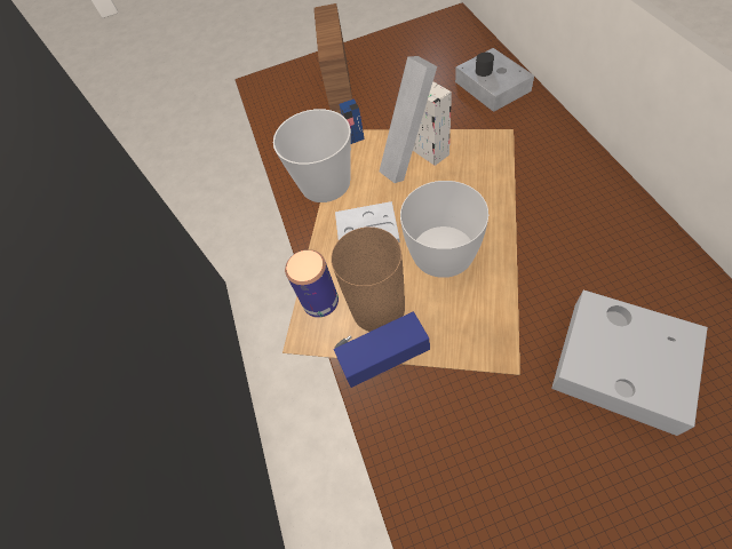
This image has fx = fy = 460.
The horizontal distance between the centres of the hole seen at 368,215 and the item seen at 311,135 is 0.14 m.
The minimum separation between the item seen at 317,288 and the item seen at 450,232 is 0.14 m.
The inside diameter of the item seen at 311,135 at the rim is 0.14 m.
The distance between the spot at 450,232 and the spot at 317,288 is 0.29 m.
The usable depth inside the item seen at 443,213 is 0.11 m.
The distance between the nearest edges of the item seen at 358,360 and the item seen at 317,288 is 0.08 m.
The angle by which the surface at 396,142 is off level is 65 deg.
